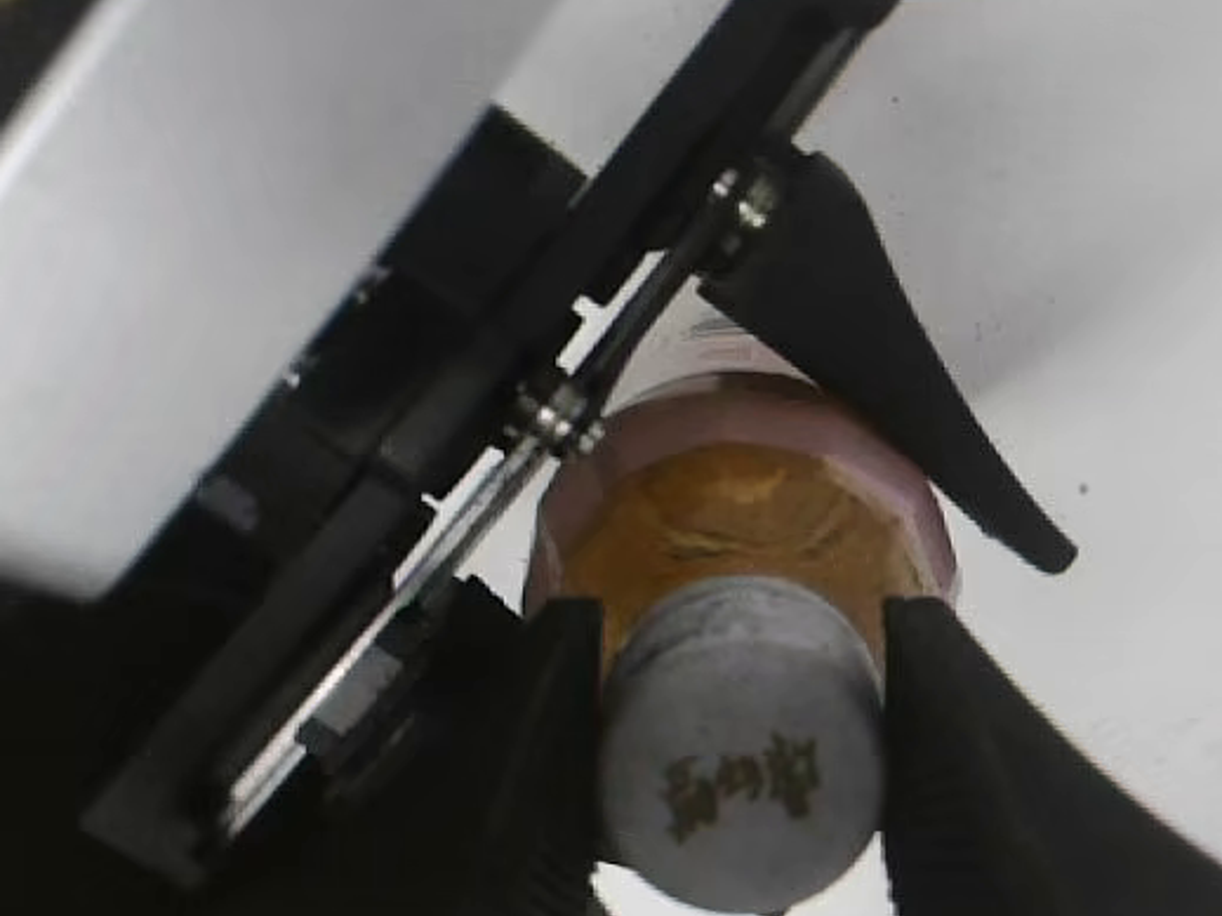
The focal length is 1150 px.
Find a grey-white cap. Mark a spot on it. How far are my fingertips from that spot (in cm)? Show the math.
Where the fingertips would meet: at (748, 691), depth ≈ 12.1 cm
Grey-white cap: at (745, 717), depth ≈ 10.4 cm
Forward = object depth - fingertip depth = 10.4 - 12.1 = -1.7 cm
Right of the fingertips ≈ 0.0 cm
Down from the fingertips ≈ -0.1 cm
Total distance = √(forward² + right² + down²) = √((-1.7)² + 0.0² + (-0.1)²) = 1.7 cm
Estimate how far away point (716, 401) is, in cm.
15.2
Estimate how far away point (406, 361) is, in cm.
12.0
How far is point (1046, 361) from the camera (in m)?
0.317
